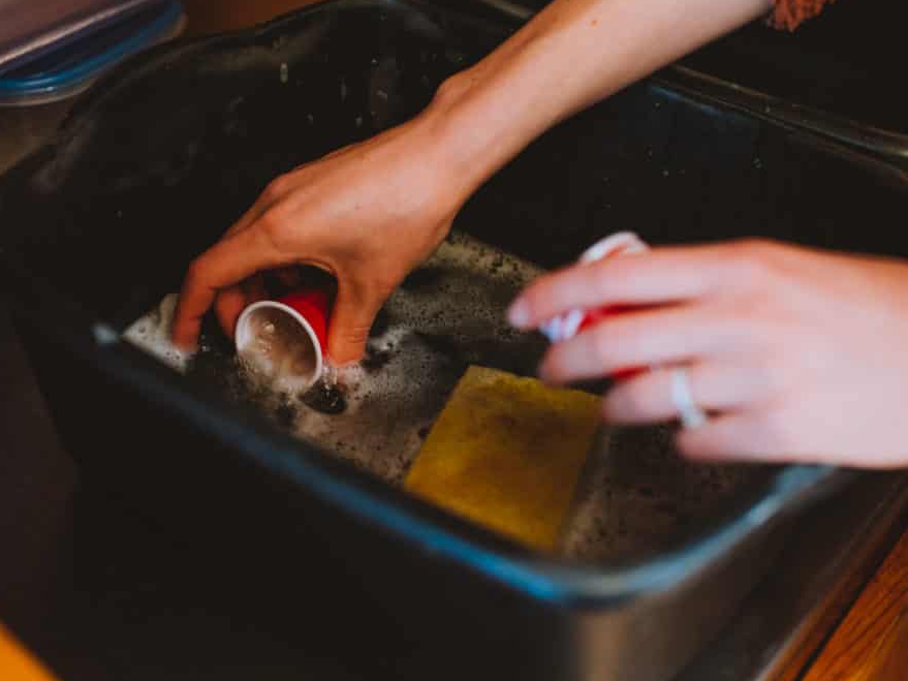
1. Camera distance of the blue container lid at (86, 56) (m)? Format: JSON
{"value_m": 1.209}
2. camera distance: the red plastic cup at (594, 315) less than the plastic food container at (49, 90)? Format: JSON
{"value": true}
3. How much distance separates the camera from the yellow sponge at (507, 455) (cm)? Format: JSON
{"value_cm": 101.5}
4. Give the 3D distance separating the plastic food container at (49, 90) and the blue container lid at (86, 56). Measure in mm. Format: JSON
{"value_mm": 33}
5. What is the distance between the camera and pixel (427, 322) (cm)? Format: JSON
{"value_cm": 115.4}
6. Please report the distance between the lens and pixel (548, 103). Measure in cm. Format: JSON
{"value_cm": 107.8}
